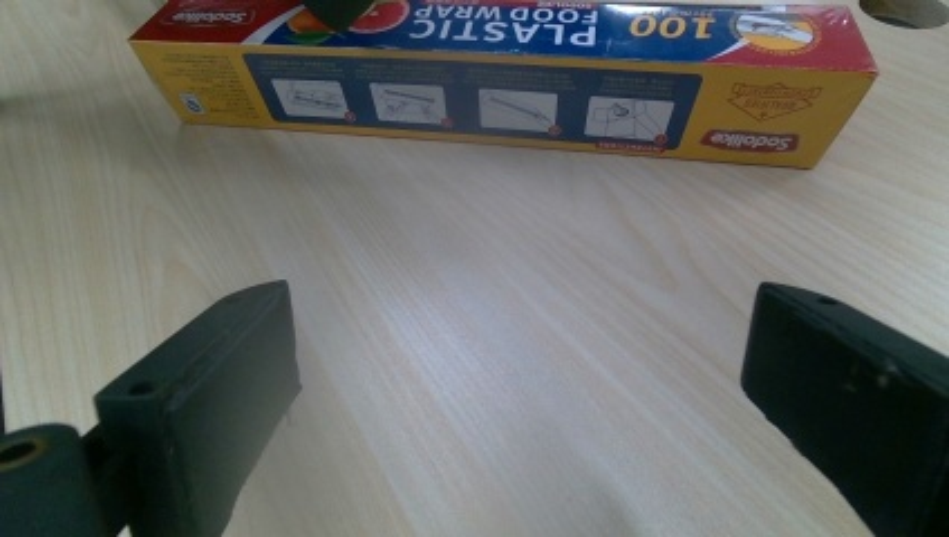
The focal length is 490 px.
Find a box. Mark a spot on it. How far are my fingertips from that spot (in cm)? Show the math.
Where the fingertips would meet: at (512, 296), depth ≈ 11.2 cm
Box: at (710, 83), depth ≈ 20.4 cm
Forward = object depth - fingertip depth = 20.4 - 11.2 = 9.2 cm
Right of the fingertips ≈ 9.1 cm
Down from the fingertips ≈ -8.4 cm
Distance = √(forward² + right² + down²) = √(9.2² + 9.1² + (-8.4)²) = 15.4 cm
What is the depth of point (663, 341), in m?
0.182
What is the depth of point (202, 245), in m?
0.224
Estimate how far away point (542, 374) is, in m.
0.177
